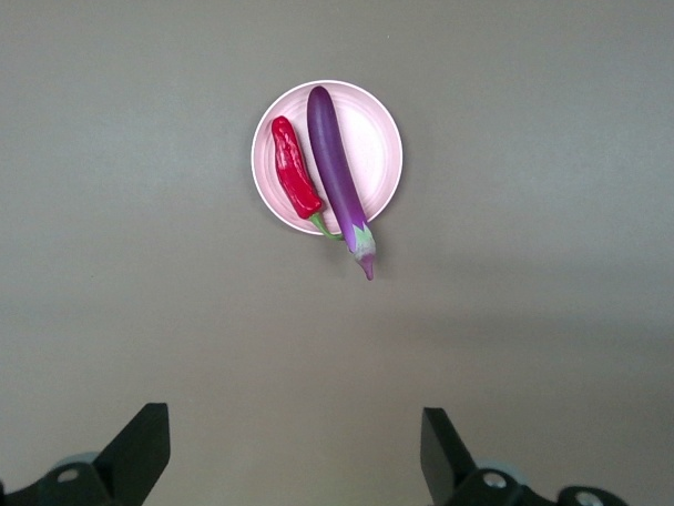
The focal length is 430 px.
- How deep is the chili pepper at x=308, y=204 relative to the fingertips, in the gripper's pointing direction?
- 0.406 m.
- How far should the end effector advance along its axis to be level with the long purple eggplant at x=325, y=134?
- 0.395 m.
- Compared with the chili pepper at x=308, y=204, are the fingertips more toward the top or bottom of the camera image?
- Bottom.
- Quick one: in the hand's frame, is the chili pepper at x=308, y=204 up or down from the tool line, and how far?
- 0.112 m up.
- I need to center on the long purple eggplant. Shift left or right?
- Right.
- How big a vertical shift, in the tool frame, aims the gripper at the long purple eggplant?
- 0.198 m up.
